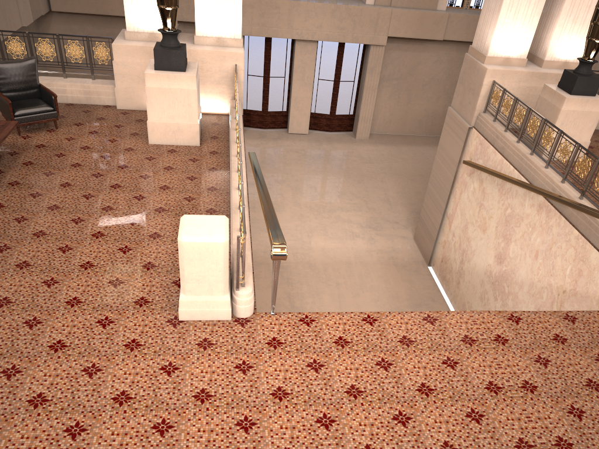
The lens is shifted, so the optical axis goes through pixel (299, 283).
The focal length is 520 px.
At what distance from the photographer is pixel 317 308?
368 inches

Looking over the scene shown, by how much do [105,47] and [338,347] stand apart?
528 inches

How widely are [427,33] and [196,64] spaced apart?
9516 mm

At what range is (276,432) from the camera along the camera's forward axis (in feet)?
11.7

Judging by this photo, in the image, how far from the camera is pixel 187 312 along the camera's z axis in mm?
4345

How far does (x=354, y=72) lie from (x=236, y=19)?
26.9 ft

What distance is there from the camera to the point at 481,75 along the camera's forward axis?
28.3 ft

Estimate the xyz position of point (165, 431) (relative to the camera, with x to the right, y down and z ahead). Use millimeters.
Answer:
(-912, 1003, 3503)

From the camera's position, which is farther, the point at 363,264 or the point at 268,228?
the point at 363,264

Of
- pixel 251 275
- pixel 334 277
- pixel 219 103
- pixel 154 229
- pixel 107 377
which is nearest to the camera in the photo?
pixel 107 377

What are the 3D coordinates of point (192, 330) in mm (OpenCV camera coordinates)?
(-898, 388, 4312)

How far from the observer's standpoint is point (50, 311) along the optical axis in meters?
4.33

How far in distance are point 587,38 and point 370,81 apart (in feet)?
27.2

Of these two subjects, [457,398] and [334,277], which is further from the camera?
[334,277]

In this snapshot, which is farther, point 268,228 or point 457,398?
point 268,228

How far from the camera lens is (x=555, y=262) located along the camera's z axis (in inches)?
264

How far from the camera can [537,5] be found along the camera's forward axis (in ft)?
26.8

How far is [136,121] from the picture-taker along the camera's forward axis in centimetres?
779

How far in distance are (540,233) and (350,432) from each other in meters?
4.80

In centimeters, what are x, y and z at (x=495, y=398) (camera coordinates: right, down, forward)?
(152, 89, 400)

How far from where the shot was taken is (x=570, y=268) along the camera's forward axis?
6420 mm

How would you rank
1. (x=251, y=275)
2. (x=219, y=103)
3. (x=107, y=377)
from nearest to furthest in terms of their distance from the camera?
(x=107, y=377) → (x=251, y=275) → (x=219, y=103)

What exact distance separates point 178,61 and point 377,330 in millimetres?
4581
